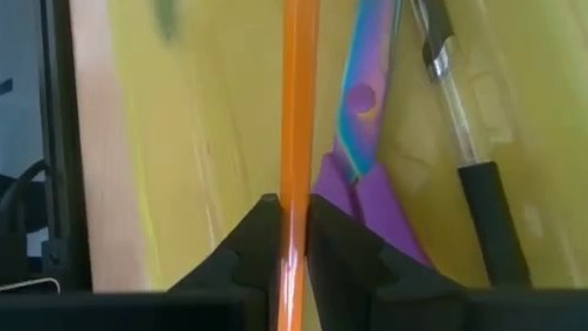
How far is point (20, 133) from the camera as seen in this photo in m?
1.374

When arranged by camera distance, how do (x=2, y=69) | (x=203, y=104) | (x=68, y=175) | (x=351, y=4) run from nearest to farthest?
(x=351, y=4)
(x=203, y=104)
(x=68, y=175)
(x=2, y=69)

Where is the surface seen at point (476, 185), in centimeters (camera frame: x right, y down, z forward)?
(5.5, 0.6, 11.9)

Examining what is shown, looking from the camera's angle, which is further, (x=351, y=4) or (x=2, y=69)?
(x=2, y=69)

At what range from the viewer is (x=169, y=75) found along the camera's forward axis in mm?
178

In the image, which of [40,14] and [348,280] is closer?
[348,280]

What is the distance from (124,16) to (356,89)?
0.146 metres

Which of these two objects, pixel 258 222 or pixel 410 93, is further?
pixel 410 93

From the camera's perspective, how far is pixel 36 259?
0.193 m

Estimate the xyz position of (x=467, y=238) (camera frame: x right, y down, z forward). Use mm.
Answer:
(54, 23, 123)

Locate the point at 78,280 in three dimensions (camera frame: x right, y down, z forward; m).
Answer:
(-0.118, 0.063, 0.199)

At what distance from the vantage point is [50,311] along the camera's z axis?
0.033 meters

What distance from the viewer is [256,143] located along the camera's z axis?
15.8cm

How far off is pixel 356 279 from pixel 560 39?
0.103 metres

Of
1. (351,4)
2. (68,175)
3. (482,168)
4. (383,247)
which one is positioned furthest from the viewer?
(68,175)

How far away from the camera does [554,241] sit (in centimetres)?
11.7

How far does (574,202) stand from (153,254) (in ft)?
0.548

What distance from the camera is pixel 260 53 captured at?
0.158m

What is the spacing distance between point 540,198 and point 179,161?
0.140m

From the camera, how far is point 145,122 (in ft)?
0.604

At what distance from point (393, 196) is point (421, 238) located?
18 mm

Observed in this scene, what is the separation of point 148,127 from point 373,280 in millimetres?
152

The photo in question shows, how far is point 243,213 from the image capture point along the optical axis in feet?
0.522
